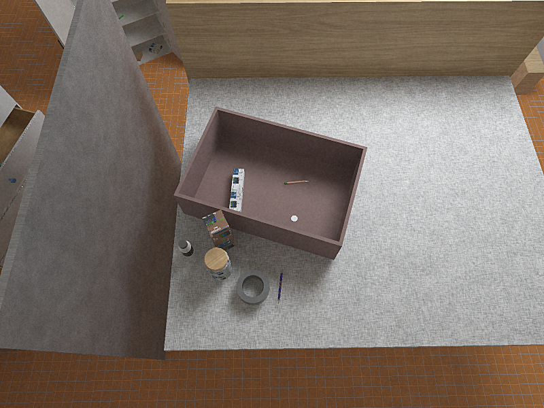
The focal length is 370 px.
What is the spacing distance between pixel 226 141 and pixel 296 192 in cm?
37.6

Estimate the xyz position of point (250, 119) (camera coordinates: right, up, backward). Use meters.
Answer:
(-0.082, 0.324, -1.429)

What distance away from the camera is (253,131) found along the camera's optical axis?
1.50 m

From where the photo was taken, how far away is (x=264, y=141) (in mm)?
1540

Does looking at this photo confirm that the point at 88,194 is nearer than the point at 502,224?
Yes

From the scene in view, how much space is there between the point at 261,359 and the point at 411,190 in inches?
47.92

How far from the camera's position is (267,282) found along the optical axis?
4.247ft

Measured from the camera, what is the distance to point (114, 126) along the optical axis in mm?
1395

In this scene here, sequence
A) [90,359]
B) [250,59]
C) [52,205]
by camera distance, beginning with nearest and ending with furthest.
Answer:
[52,205] < [250,59] < [90,359]

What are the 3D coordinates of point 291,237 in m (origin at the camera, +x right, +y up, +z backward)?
(0.068, -0.118, -1.302)

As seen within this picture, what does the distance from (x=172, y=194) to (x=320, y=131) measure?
1.04m

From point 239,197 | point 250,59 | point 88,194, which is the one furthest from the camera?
point 250,59

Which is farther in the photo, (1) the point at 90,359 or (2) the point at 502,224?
(1) the point at 90,359

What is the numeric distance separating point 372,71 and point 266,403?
1731 millimetres

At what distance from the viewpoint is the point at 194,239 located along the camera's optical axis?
1.41 meters

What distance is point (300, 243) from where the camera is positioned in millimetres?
1322

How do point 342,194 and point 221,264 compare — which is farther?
point 342,194

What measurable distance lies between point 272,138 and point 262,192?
22.1 centimetres

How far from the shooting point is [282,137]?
147.2 cm

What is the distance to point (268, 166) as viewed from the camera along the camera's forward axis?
1531mm

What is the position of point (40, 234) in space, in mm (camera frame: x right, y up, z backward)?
(-581, -78, -935)

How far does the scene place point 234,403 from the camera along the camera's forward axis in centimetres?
194.3

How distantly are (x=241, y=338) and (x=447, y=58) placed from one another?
1.44 metres
